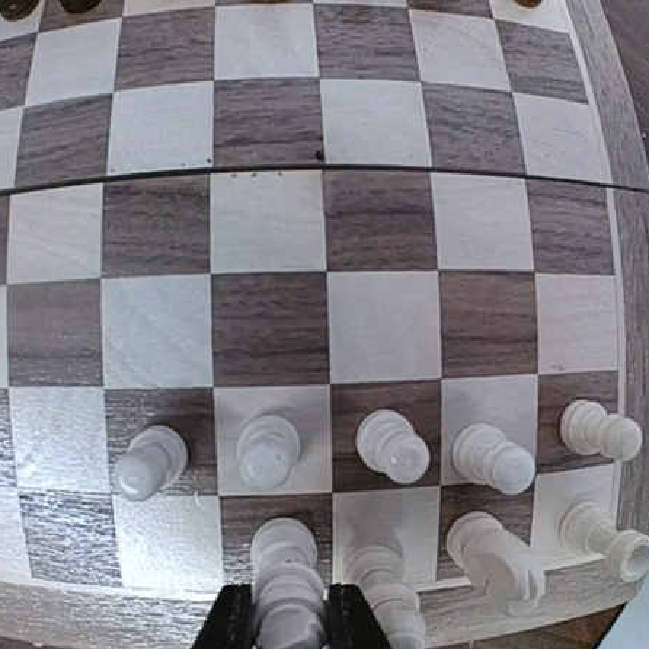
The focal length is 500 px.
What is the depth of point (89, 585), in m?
0.128
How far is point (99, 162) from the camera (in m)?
0.129
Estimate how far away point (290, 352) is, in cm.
12.9
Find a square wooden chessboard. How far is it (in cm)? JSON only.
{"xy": [133, 236], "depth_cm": 12.8}
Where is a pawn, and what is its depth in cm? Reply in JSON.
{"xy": [154, 459], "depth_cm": 10.8}
